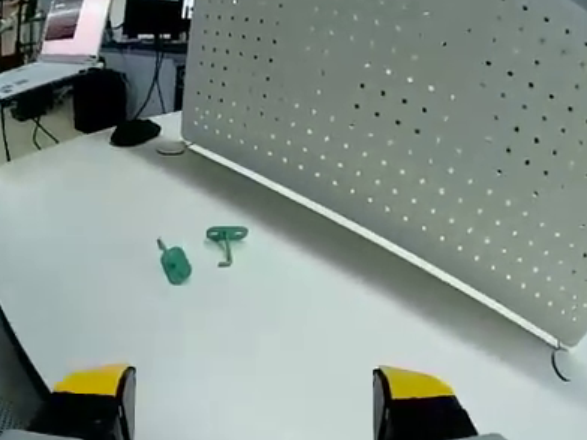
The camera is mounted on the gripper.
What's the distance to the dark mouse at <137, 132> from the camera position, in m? 0.507 metres.
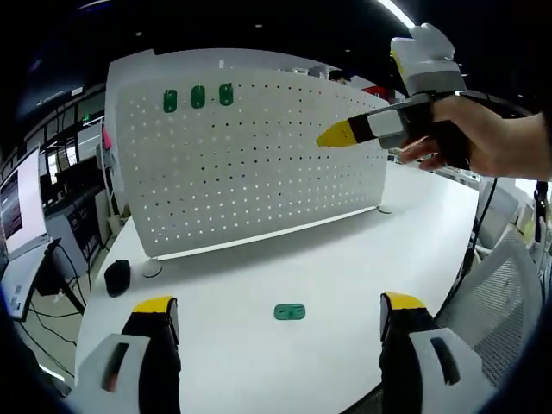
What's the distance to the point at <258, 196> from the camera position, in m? 0.379 metres.
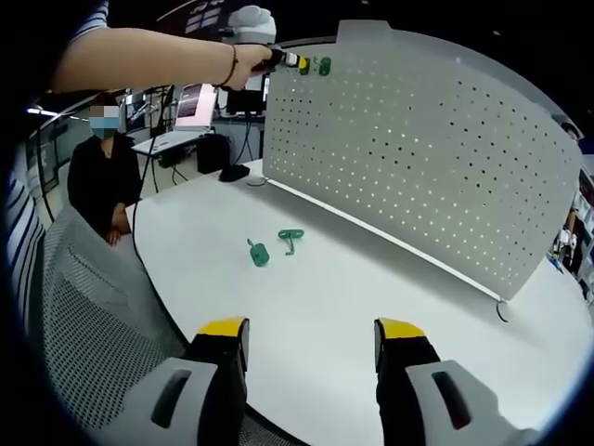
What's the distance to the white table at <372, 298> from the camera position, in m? 0.257 metres.
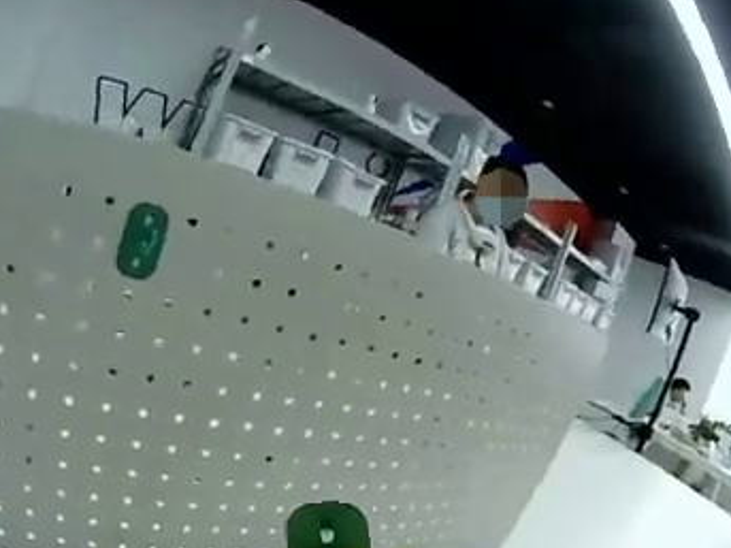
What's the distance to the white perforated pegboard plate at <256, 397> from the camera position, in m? 0.304 metres.
